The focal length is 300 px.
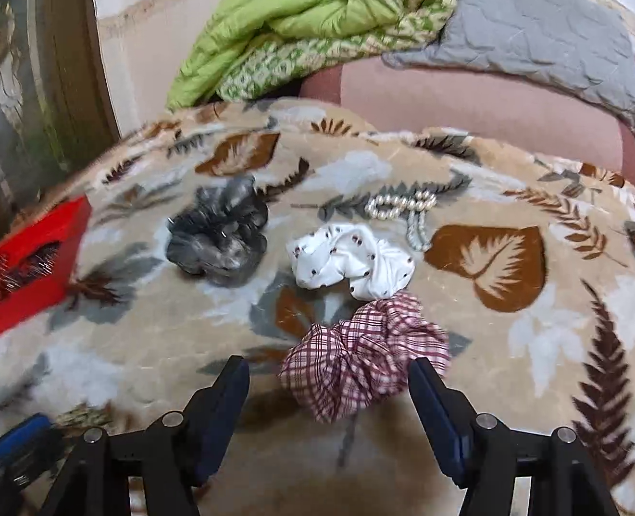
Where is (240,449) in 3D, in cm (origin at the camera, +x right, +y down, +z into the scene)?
(-4.3, 10.1, 13.0)

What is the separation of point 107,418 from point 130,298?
0.123 metres

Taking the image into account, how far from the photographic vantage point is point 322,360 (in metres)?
0.133

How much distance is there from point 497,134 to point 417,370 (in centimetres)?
52.5

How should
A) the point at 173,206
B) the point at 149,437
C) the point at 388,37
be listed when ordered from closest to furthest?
the point at 149,437, the point at 173,206, the point at 388,37

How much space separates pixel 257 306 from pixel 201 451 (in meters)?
0.159

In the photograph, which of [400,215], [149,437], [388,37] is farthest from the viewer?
[388,37]

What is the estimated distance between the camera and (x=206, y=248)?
0.225 meters

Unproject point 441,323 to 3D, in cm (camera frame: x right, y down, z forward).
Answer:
(8.5, 4.4, 18.7)

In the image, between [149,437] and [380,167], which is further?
[380,167]

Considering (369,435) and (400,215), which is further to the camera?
(400,215)

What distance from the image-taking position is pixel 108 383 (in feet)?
0.483

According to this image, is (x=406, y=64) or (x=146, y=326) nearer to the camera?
(x=146, y=326)

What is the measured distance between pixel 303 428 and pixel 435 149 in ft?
1.546

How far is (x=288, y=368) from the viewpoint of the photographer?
0.443 ft

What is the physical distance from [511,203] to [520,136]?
0.793 ft

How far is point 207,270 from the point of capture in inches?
8.98

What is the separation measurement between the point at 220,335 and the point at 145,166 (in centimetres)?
46.3

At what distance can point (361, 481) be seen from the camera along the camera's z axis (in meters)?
0.105

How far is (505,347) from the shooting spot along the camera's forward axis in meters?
0.171

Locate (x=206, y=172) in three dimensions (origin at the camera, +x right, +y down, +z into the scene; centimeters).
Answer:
(-17.3, -13.6, 42.9)

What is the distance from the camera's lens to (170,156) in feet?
1.613

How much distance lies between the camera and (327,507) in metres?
0.097
